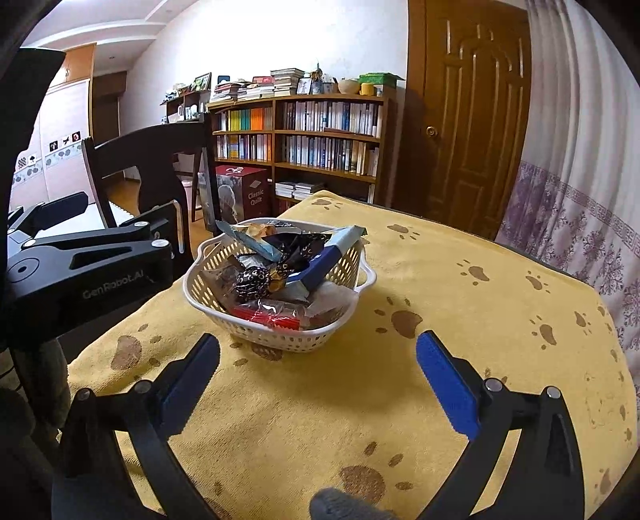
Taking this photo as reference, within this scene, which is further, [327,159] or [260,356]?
[327,159]

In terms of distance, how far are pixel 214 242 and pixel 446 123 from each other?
159.0 cm

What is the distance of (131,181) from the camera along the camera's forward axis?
11.225ft

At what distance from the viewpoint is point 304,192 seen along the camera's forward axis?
5.730 ft

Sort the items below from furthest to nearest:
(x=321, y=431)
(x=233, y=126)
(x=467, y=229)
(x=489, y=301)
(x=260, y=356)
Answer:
(x=233, y=126), (x=467, y=229), (x=489, y=301), (x=260, y=356), (x=321, y=431)

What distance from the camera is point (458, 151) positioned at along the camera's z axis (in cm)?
127.0

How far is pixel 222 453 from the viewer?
14.4 cm

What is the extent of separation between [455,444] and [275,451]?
15.9 centimetres

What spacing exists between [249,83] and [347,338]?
80.23 inches

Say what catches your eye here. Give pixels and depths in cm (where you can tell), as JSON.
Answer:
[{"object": "brown door", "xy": [472, 120], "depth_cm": 111.9}, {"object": "blue-and-white packet", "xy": [326, 260], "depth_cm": 22.3}, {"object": "bookshelf", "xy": [304, 136], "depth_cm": 158.8}, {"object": "yellow paw-print cloth", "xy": [460, 320], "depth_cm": 27.8}, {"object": "curtain", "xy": [580, 160]}, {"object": "white plastic basket", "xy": [276, 340]}]

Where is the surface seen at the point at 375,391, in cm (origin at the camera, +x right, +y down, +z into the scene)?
(5.3, 12.0, 20.5)

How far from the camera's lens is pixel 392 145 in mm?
1440

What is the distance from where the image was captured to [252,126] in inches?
69.54

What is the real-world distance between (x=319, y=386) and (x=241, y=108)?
220.6 cm

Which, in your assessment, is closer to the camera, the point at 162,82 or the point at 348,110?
the point at 348,110

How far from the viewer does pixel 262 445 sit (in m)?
0.158

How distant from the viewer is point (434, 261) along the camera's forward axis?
1.251 feet

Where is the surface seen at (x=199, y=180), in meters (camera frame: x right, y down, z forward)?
(-0.988, -0.698, 1.797)
